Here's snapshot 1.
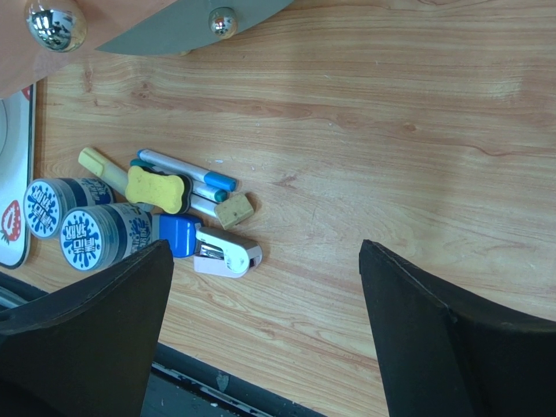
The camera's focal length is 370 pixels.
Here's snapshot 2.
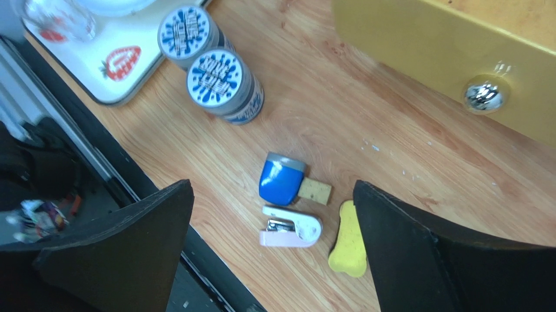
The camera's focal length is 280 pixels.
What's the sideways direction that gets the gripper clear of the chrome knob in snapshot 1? right
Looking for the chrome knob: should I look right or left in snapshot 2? right
